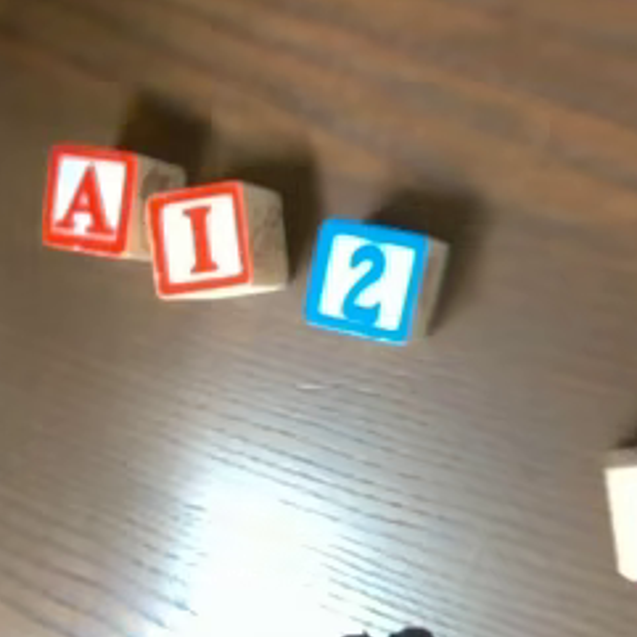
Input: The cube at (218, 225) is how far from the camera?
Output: 24.0 cm
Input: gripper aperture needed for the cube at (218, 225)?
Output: 3.8 cm
